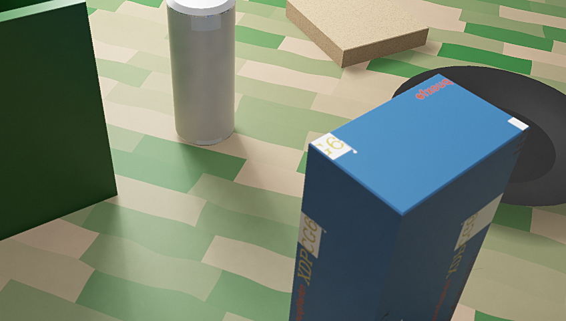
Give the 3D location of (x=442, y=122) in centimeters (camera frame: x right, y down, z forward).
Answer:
(8.0, -1.9, 31.5)

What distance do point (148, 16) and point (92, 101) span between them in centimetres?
30.4

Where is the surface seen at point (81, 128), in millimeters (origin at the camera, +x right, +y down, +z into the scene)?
(-143, -23, 444)

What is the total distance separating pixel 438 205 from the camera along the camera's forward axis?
0.289m

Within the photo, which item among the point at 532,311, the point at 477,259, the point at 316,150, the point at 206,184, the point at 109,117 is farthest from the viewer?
the point at 109,117

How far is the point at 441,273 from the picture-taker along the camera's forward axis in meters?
0.353

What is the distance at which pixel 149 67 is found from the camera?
63.8 cm

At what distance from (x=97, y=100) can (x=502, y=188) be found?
273mm

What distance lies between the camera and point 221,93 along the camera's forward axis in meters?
0.518

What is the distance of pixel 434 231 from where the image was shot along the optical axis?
0.305m

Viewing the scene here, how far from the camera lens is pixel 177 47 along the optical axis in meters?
0.489

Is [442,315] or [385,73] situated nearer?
[442,315]

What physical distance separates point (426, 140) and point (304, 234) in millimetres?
83

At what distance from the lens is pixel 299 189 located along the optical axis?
520 mm

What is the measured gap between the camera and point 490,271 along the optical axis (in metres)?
0.468

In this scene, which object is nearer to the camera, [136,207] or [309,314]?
[309,314]

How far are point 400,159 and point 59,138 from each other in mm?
257
